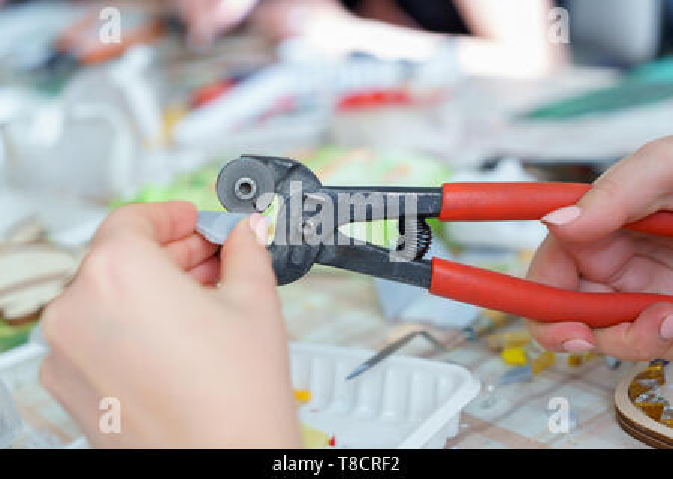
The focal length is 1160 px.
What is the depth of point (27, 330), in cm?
63.3
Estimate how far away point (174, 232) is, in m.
0.485
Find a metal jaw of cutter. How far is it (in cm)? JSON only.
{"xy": [325, 219], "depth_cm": 51.5}
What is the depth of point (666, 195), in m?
0.532
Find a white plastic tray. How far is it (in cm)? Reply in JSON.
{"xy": [380, 397], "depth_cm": 57.0}
